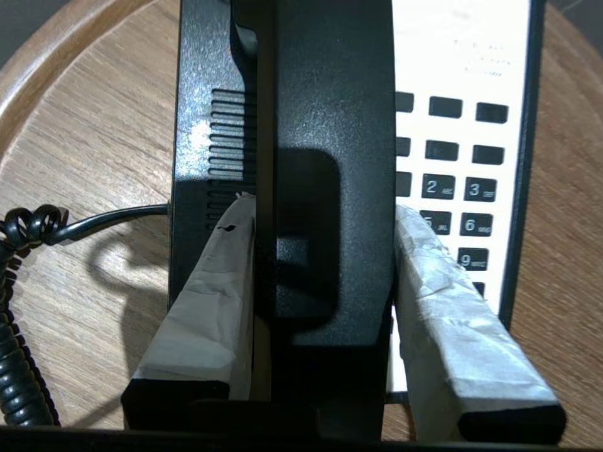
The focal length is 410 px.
Does the gap between the lens and the phone handset located at 329,156 exceed 5 cm? True or false? Answer: true
Tell me the distance from the camera to the spot at pixel 413,93. Measure in cm. Answer: The depth is 17.3 cm.
Depth reading at the spot at pixel 328,73 (cm)? Answer: Roughly 9.1 cm from the viewpoint.
Checking: how far is the spot at pixel 593,308 from my camera right now (cm)? Answer: The camera is 25.7 cm from the spot at pixel 593,308.
From this vantage point, how far off is the spot at pixel 404,122 (cm)? Answer: The spot at pixel 404,122 sits about 17.3 cm away.
